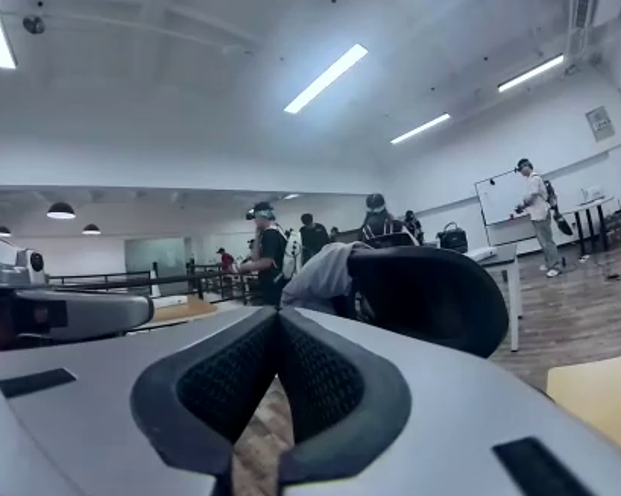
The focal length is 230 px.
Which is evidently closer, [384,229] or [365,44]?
[384,229]

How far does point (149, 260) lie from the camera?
675.1 cm

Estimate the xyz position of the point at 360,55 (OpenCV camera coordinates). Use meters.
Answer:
(0.548, -1.802, 1.710)

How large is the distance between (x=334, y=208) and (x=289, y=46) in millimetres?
4187

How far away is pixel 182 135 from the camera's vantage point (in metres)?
3.13

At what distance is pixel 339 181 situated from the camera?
203.71 inches

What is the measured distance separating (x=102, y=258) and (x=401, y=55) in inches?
348.27

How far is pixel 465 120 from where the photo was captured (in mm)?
3992

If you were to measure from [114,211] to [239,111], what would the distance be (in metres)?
5.29

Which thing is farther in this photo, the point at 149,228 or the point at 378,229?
the point at 149,228

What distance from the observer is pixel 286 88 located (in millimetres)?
3100

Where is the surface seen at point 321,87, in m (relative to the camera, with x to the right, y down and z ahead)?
(0.162, -1.740, 2.123)

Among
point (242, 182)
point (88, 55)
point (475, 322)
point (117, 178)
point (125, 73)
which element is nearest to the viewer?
point (475, 322)

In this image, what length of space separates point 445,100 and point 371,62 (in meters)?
2.18

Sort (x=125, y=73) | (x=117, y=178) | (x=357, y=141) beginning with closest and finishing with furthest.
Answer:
1. (x=125, y=73)
2. (x=117, y=178)
3. (x=357, y=141)

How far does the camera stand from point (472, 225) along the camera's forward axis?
446.2cm

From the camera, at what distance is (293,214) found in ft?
19.54

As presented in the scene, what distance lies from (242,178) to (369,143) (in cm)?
343.0

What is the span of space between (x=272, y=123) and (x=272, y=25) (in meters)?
2.14

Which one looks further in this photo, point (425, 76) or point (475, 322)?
point (425, 76)

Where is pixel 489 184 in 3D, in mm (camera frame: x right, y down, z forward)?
(3673, -1102, 4013)

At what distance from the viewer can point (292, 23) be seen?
6.289 feet

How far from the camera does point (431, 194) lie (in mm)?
4973
